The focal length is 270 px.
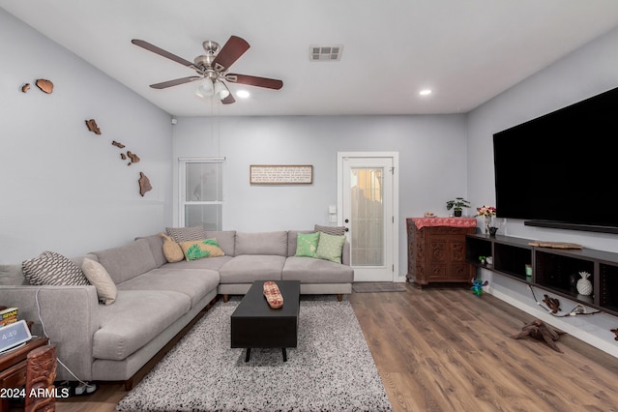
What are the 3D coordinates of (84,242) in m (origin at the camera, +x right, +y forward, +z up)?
(-2.27, 2.69, -0.37)

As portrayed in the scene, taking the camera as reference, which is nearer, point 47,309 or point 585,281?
point 47,309

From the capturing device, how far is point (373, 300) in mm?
3492

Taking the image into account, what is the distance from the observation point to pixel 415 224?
3.94 meters

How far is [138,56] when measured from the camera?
2600mm

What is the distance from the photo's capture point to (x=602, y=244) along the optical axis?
2.29m

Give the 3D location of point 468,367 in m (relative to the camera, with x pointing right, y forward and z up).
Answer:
(1.21, 2.02, -1.23)

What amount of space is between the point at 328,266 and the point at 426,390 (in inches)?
70.3

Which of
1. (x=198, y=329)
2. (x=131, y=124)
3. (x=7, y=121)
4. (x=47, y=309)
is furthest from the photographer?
(x=131, y=124)

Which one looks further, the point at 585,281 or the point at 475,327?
the point at 475,327

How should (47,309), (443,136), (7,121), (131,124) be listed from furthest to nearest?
1. (443,136)
2. (131,124)
3. (7,121)
4. (47,309)

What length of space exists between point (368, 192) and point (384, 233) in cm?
71

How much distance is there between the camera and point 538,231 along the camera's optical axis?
2.95 metres

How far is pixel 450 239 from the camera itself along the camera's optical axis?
382 cm

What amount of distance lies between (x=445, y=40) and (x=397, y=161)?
211 centimetres

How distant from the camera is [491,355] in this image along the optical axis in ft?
7.18

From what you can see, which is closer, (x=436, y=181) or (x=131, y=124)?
(x=131, y=124)

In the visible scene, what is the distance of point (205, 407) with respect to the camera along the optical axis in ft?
5.32

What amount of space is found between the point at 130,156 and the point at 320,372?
3.31 metres

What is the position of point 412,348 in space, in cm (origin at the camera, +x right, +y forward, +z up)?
(89, 230, -123)

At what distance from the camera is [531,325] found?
2.52 meters

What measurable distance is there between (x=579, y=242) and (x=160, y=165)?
16.8 ft

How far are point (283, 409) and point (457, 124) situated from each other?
450 centimetres
